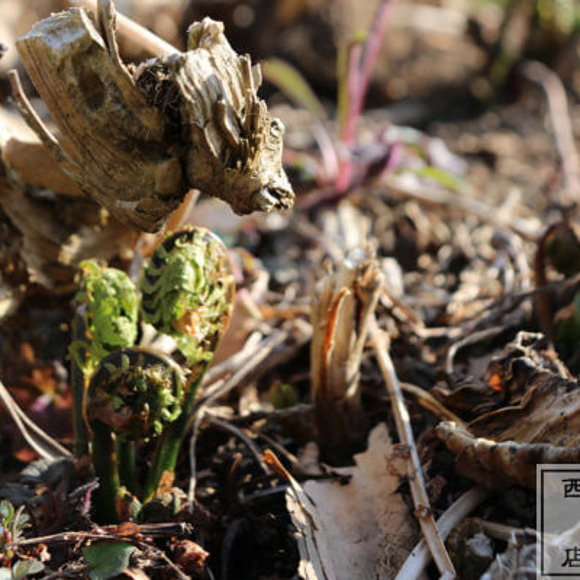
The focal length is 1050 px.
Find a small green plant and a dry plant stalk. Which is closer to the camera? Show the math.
Small green plant: pixel (145, 373), depth ≈ 25.6 cm
Dry plant stalk: pixel (413, 458), depth ≈ 28.4 cm
Compare the depths: 25.6 < 28.4
Answer: small green plant
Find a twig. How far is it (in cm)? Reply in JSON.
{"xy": [0, 392], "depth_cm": 30.6}
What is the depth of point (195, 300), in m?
0.270
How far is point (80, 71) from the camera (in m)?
0.259
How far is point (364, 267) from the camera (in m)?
0.295
